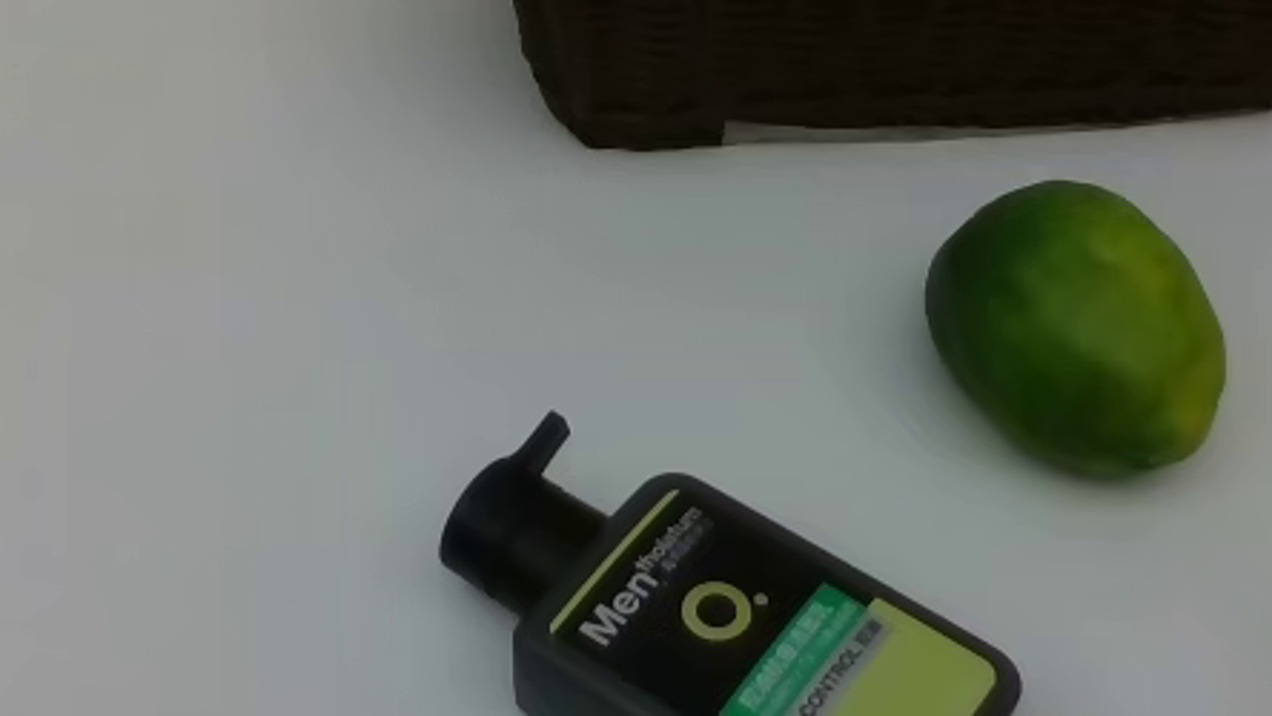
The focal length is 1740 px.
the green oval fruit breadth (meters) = 0.08
